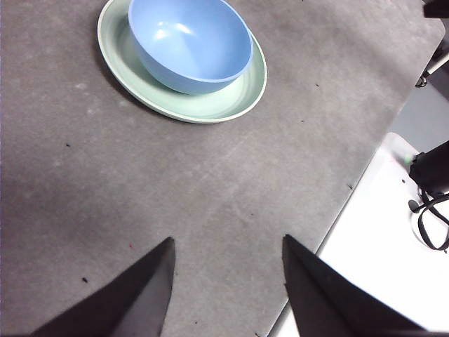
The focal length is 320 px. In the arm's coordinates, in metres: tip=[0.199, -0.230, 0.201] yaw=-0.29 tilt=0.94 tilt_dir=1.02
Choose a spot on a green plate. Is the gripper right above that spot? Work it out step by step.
Green plate: pixel (211, 105)
Where the gripper would land: (161, 307)
Gap right in the image ≈ 0.033 m
Gap up in the image ≈ 0.219 m
Image right, in the arm's axes = (cos(yaw), sin(yaw)) = (cos(-0.29), sin(-0.29)) = (0.958, -0.286)
Image up, in the arm's axes = (-sin(yaw), cos(yaw)) = (0.286, 0.958)
Move = gap right × image right + gap up × image up = 0.033 × (0.958, -0.286) + 0.219 × (0.286, 0.958) = (0.094, 0.200) m
Goal = tip + move = (0.199, -0.230) + (0.094, 0.200) = (0.293, -0.030) m
Length of the move = √(0.094² + 0.200²) = 0.221 m
Lined up (within 0.02 m)? 0.221 ≥ 0.02, so no
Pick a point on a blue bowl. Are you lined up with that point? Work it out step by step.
Blue bowl: pixel (191, 43)
Where the gripper would land: (161, 307)
Gap right in the image ≈ 0.000 m
Gap up in the image ≈ 0.303 m
Image right, in the arm's axes = (cos(yaw), sin(yaw)) = (cos(-0.29), sin(-0.29)) = (0.958, -0.286)
Image up, in the arm's axes = (-sin(yaw), cos(yaw)) = (0.286, 0.958)
Move = gap right × image right + gap up × image up = 0.000 × (0.958, -0.286) + 0.303 × (0.286, 0.958) = (0.087, 0.290) m
Goal = tip + move = (0.199, -0.230) + (0.087, 0.290) = (0.286, 0.060) m
Length of the move = √(0.087² + 0.290²) = 0.303 m
Lined up (within 0.02 m)? 0.303 ≥ 0.02, so no
